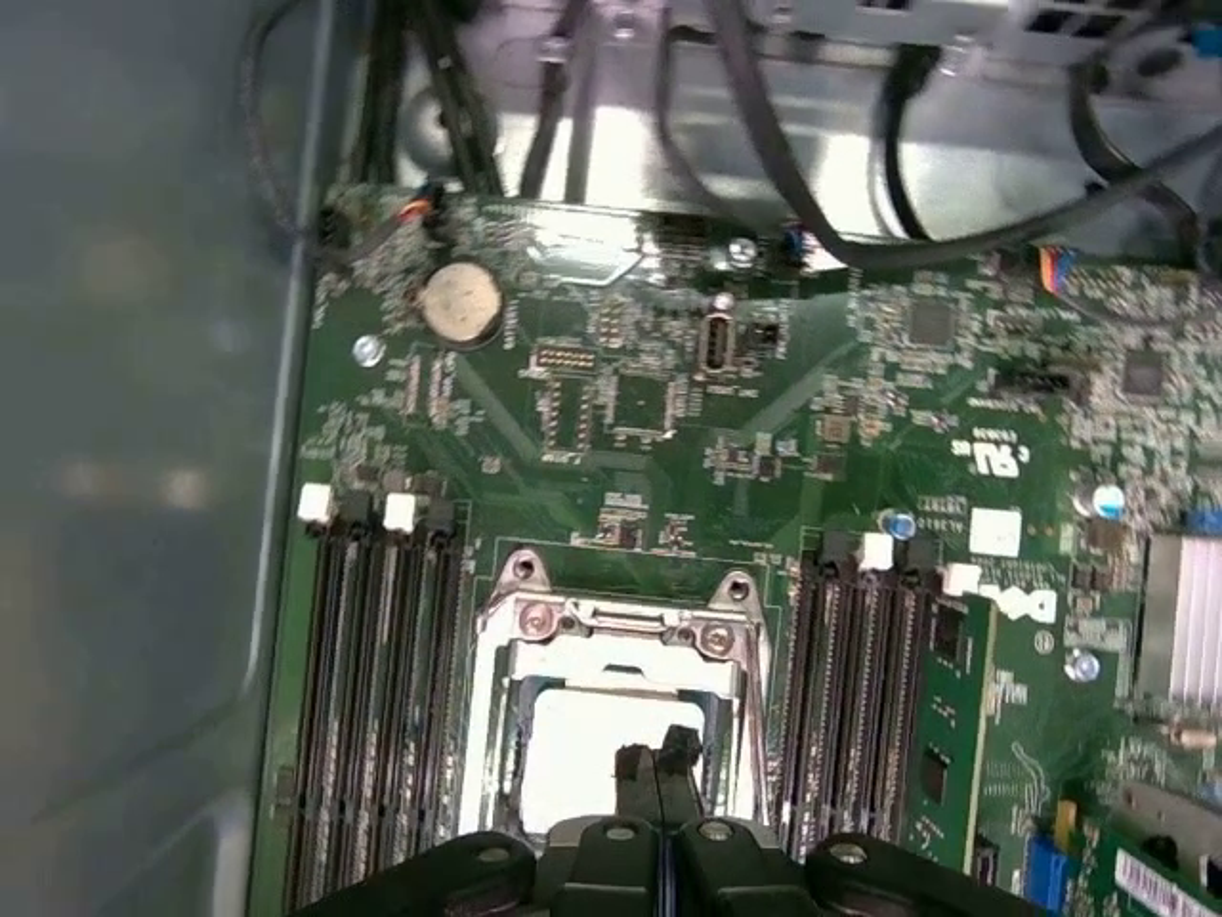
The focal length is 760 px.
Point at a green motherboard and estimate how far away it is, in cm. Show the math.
Position in the image: (940, 459)
Opposite edges: (288, 554), (1144, 583)
Apparent size = sqrt((1144 - 288)^2 + (583 - 554)^2) = 856 px
Real size ≈ 22.7 cm
Depth = focal length * real size / apparent size = 760 * 22.7 / 856 = 20.2 cm
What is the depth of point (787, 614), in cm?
19.9
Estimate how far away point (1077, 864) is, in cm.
18.3
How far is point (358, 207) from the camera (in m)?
0.200
